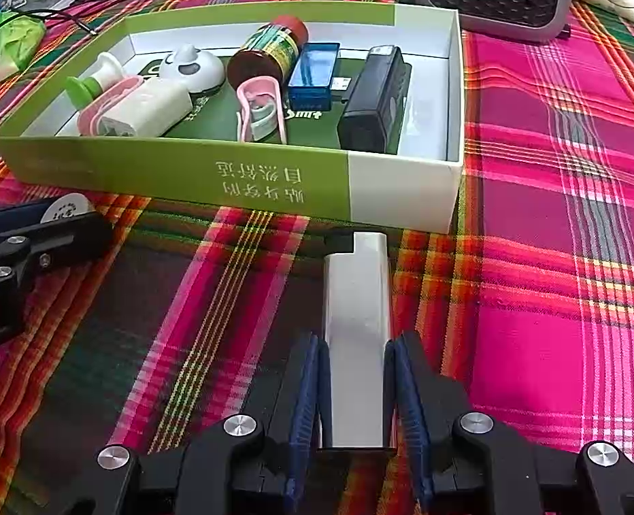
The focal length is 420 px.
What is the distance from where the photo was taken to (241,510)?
0.225 ft

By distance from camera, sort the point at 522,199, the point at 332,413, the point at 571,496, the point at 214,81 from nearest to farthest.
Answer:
the point at 571,496 < the point at 332,413 < the point at 522,199 < the point at 214,81

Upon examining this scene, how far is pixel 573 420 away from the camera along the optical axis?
10.5cm

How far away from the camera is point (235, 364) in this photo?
0.427ft

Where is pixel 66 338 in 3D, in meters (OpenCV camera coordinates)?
(-0.098, 0.032, 0.140)

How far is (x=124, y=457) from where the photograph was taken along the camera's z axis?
6.9 cm

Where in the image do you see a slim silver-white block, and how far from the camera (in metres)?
(356,301), 0.128 metres

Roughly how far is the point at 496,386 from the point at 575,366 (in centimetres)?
2.9

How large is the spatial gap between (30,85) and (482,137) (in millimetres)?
372

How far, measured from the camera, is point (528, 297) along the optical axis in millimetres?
132

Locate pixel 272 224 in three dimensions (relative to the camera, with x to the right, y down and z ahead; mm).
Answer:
(-17, -13, 162)

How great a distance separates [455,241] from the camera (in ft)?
0.489

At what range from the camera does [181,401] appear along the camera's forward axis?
123 mm

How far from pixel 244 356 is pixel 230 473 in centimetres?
6.2

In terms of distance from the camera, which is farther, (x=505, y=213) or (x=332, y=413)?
(x=505, y=213)

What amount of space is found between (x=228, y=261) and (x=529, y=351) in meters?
0.111

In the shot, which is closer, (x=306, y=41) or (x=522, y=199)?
(x=522, y=199)

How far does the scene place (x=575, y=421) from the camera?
0.104m
